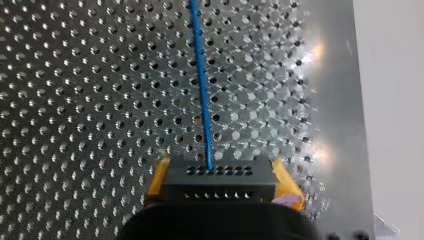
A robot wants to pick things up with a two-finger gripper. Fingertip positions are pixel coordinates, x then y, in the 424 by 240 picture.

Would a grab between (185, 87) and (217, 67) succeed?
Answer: Yes

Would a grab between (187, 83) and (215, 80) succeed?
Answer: Yes

